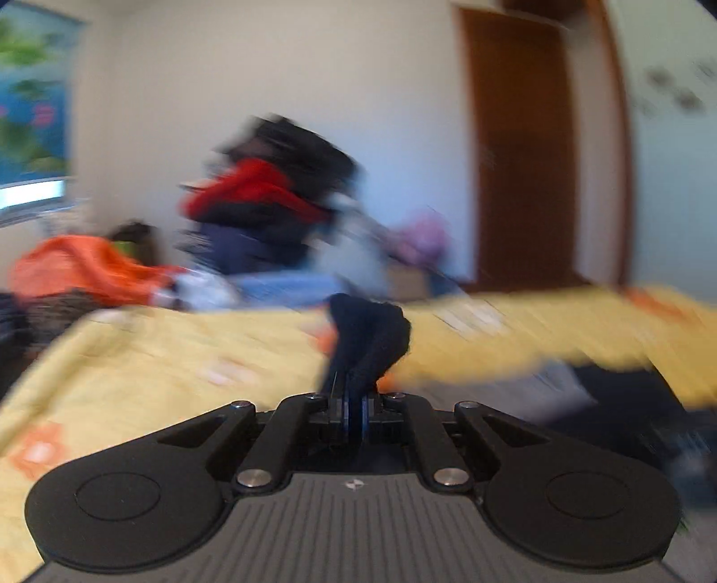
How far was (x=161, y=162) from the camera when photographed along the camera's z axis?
2014 mm

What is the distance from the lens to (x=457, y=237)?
213.3 cm

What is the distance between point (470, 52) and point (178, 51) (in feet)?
6.93

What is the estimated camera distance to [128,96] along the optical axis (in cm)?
181.9

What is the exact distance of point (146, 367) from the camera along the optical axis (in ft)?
1.19

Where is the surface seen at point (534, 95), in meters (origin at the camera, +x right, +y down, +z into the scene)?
(1.273, -1.424, 1.782)

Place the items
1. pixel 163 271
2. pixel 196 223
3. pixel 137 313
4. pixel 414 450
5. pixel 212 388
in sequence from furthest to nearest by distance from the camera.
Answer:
pixel 196 223, pixel 163 271, pixel 137 313, pixel 212 388, pixel 414 450

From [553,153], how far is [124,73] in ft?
10.97

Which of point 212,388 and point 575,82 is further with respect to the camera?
point 575,82

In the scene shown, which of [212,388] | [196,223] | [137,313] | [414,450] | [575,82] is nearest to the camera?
[414,450]

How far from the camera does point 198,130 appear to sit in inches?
76.60

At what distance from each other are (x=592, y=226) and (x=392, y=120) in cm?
166.6

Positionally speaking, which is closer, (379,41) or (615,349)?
(615,349)

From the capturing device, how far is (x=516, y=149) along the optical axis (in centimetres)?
191.3

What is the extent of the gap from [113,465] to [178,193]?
8.208 feet

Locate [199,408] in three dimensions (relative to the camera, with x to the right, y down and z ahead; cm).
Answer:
(-15.4, 11.0, 29.8)

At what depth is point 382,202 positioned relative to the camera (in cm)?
208.8

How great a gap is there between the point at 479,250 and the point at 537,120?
1060mm

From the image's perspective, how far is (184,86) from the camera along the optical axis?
6.005ft

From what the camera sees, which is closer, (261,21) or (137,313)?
(137,313)

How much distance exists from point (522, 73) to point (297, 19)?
5.279 feet

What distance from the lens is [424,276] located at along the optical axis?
1.84 m

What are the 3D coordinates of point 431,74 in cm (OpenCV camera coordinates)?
(51.3, -147.1, 180.5)
